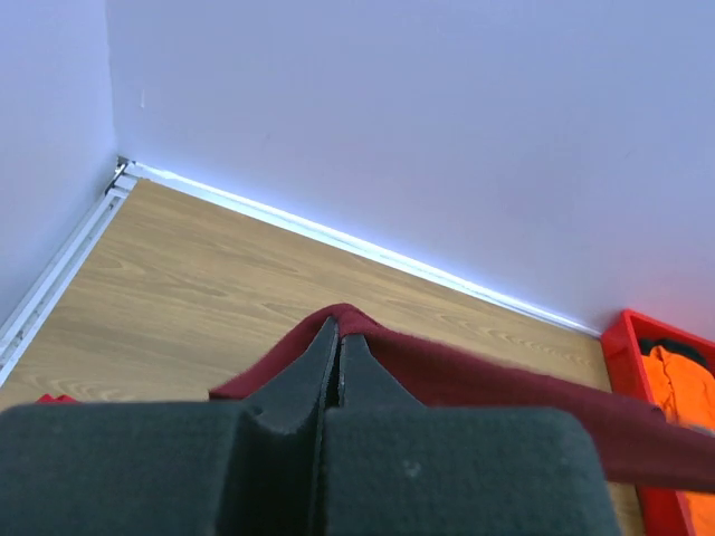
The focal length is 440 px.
Q1. How much farther off is the point at x=394, y=50 than the point at x=310, y=401? Answer in cm. No need to be exact.
A1. 42cm

Q2. How far would I have to move to get from the point at x=323, y=377 to the point at x=222, y=247 in a straight line? Answer in cm. No need to be exact.
A2. 58cm

Q3. The point at x=222, y=247 is how far from the camera? Answer in cm. No need to be exact.
A3. 64cm

Q4. I'd like the distance from the camera to the point at x=44, y=258. Answer in cm. No need to be exact.
A4. 54cm

Q5. For this image, is the camera closer to the point at x=631, y=80 or not, when compared with the point at x=632, y=519? Return a boolean.
A5. true

Q6. distance from camera to the point at x=323, y=377? Answer in cm. No need to be exact.
A6. 9cm

Q7. Please determine how far apart the point at x=44, y=258 and the point at x=394, y=50 are. Answer in cm. No need to be exact.
A7. 49cm

Q8. I'd like to know the distance between the point at x=631, y=80 and the point at x=310, y=401. Answer in cm. No need to be exact.
A8. 57cm

